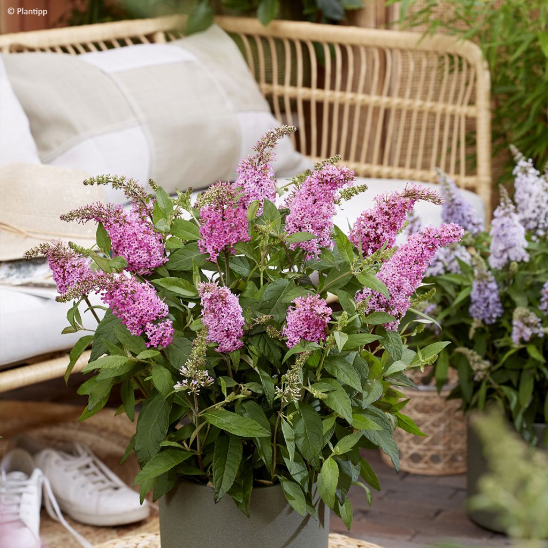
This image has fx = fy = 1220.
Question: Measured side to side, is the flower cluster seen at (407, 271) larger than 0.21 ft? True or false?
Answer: False

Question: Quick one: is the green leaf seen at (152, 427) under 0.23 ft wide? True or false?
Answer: True

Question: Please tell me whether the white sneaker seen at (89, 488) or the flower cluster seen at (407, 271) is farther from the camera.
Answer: The white sneaker is further.

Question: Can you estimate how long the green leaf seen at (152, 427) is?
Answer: Roughly 0.3 ft.

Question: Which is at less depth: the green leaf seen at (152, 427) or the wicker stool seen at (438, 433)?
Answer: That's the green leaf.

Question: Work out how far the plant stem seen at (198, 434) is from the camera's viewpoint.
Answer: Maybe 5.1 ft.

